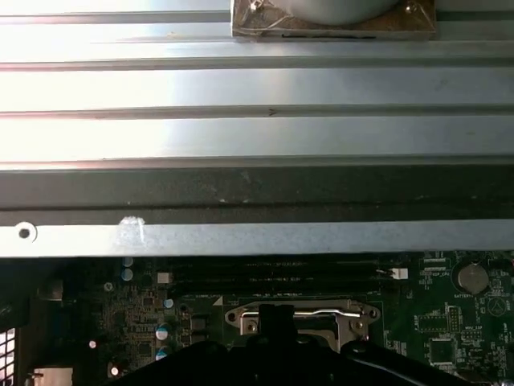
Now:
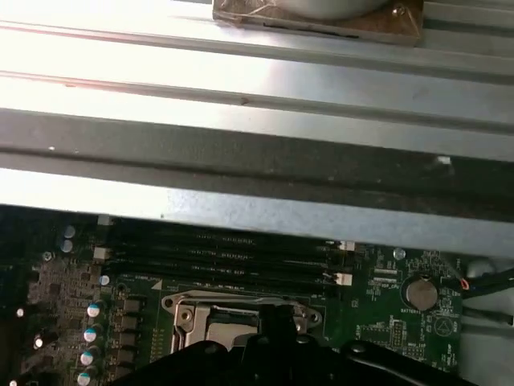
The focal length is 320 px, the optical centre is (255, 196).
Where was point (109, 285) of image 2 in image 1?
[172, 307]
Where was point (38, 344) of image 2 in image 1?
[114, 372]
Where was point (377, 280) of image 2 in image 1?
[428, 269]
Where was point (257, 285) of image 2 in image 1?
[314, 289]
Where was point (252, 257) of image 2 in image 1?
[306, 263]
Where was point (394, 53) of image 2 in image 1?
[411, 48]
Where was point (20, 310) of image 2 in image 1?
[92, 342]
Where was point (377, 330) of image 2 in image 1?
[434, 317]
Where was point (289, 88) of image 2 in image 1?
[314, 94]
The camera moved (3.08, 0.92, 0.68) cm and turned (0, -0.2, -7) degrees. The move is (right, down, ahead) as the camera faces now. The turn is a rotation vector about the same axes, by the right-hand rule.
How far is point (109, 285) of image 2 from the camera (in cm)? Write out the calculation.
In image 1: (172, 307)
Lens distortion: small
With the camera's turn undone = (172, 307) rotated by (0, 0.2, 7) degrees = (160, 296)
Shift in x = 160 - 109 = 51 px
Pixels from centre = 160 - 255 = -95 px
Depth = (focal length * move right - pixels from centre * move ahead) / shift = (320 * 3.08 - (-95) * 0.68) / 51 = (985.6 - (-64.6)) / 51 = 1050.2 / 51 = 20.6 cm
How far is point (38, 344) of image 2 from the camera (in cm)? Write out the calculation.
In image 1: (114, 372)
Lens distortion: small
With the camera's turn undone = (114, 372) rotated by (0, 0.2, 7) degrees = (95, 353)
Shift in x = 95 - 38 = 57 px
Pixels from centre = 95 - 255 = -160 px
Depth = (focal length * move right - pixels from centre * move ahead) / shift = (320 * 3.08 - (-160) * 0.68) / 57 = (985.6 - (-108.8)) / 57 = 1094.4 / 57 = 19.2 cm
